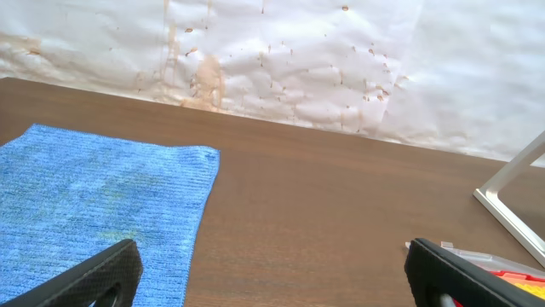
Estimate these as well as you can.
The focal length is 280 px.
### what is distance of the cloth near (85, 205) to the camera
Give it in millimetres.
317

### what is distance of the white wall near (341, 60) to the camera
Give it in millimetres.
567

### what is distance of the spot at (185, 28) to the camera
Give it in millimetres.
544

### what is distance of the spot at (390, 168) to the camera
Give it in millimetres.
533

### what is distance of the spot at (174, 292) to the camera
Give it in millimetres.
249

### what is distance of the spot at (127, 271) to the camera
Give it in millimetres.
93

